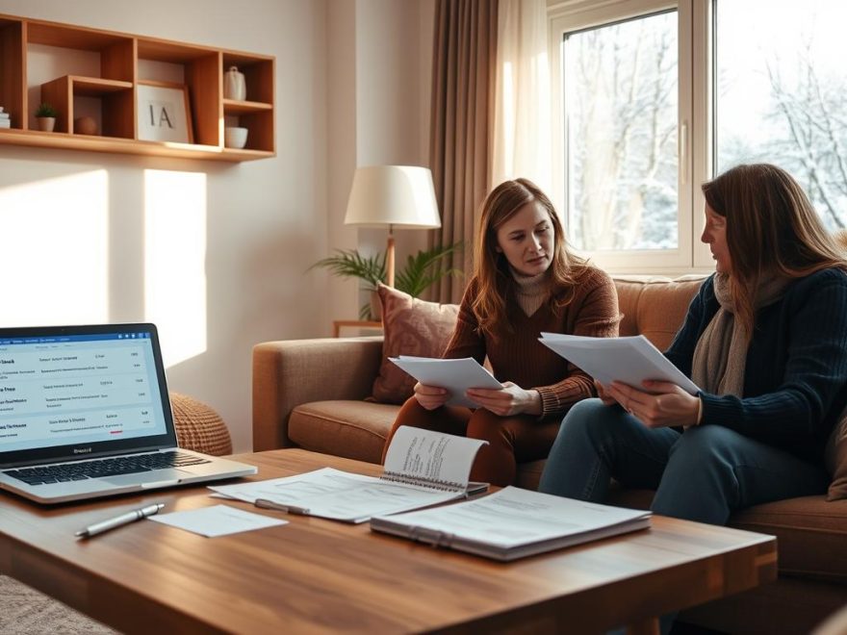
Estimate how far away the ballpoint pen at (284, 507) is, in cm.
144.8
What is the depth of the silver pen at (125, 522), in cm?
135.2
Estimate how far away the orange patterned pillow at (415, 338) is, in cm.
333.8
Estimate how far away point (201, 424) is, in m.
3.404
